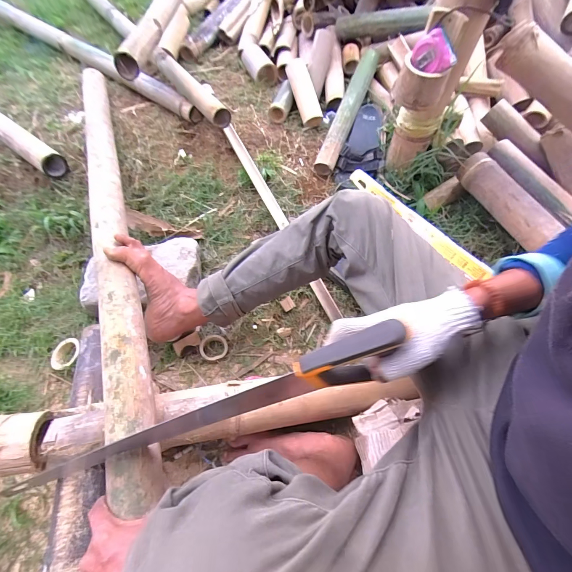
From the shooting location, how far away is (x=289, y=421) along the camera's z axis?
555 millimetres

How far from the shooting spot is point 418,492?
282mm

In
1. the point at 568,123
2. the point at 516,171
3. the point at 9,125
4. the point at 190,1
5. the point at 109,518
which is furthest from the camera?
the point at 190,1

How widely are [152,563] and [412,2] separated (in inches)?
51.89

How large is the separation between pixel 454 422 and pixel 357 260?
0.274 metres

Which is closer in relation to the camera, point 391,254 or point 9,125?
point 391,254

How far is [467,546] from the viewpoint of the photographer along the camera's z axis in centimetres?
25.4

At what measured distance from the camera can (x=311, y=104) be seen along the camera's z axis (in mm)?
1036

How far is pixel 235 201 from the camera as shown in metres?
0.895

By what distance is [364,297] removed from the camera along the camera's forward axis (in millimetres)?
524

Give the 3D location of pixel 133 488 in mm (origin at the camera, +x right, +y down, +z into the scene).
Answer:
(-191, 255, 392)

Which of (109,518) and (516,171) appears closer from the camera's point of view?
(109,518)

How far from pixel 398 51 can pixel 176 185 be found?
0.792 meters

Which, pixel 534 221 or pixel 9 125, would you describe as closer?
pixel 534 221

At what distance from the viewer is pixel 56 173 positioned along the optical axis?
90.2cm

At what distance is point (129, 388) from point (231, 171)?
684 millimetres

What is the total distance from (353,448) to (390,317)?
0.301 metres

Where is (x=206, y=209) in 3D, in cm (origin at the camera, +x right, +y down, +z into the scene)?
(-22.6, -21.8, 88.8)

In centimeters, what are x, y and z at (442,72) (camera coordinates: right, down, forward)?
(27.8, -37.9, 55.2)

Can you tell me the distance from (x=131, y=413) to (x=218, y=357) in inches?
10.66

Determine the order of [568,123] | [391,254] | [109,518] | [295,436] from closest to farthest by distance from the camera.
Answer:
[109,518] → [391,254] → [295,436] → [568,123]

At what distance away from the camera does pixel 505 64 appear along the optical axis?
2.173ft

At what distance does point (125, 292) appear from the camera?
0.569 metres
